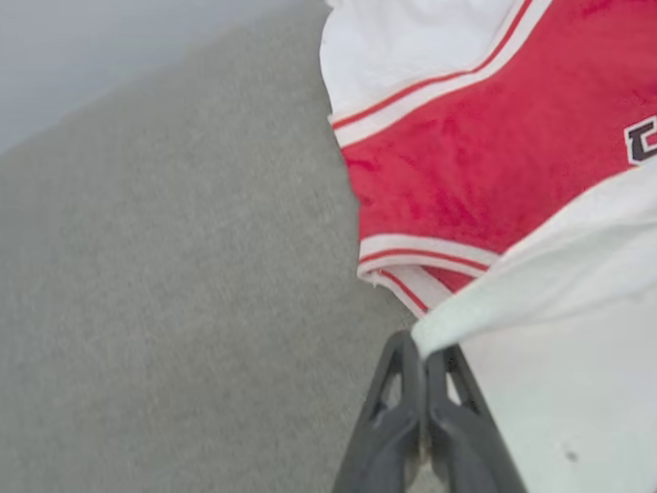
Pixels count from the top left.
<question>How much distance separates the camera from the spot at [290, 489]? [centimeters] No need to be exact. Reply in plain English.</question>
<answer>The camera sees the spot at [290, 489] at a depth of 24 cm.</answer>
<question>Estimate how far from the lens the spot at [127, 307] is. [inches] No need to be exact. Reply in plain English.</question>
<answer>The camera is separated from the spot at [127, 307] by 12 in.</answer>
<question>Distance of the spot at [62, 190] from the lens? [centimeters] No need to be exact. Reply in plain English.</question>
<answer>The spot at [62, 190] has a depth from the camera of 38 cm.</answer>
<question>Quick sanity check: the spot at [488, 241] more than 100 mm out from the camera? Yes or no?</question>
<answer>Yes</answer>
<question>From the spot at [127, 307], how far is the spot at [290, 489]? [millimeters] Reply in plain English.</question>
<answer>distance from the spot at [127, 307] to the spot at [290, 489] is roughly 153 mm</answer>
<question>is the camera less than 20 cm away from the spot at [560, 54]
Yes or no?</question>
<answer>No</answer>
